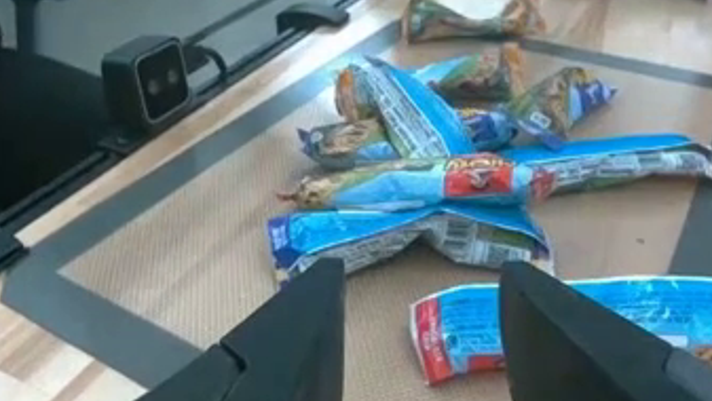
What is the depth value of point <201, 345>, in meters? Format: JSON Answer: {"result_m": 0.283}
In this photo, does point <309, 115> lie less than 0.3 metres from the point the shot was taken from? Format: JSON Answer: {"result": false}
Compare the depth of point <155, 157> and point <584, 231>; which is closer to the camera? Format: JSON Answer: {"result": "point <584, 231>"}
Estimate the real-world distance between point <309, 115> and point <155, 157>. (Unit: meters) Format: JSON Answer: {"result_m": 0.103}
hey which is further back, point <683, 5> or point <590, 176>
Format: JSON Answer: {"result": "point <683, 5>"}
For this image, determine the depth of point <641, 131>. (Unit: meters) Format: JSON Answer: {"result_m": 0.425}
